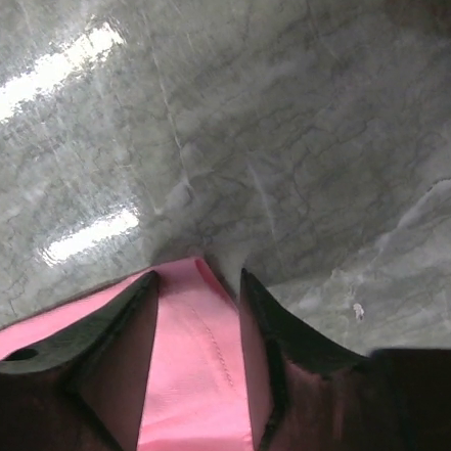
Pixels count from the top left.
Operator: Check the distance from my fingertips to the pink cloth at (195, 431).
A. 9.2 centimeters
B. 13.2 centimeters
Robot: A. 9.2 centimeters
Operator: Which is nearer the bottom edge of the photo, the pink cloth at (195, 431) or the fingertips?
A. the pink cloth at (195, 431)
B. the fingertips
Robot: A. the pink cloth at (195, 431)
